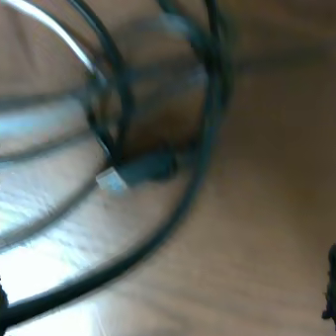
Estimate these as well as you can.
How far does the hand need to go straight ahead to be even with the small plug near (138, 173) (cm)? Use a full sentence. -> Along the gripper's pointing direction, the small plug near (138, 173) lies ahead of the fingertips by 8.8 cm.
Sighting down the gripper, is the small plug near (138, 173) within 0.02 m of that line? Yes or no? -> yes
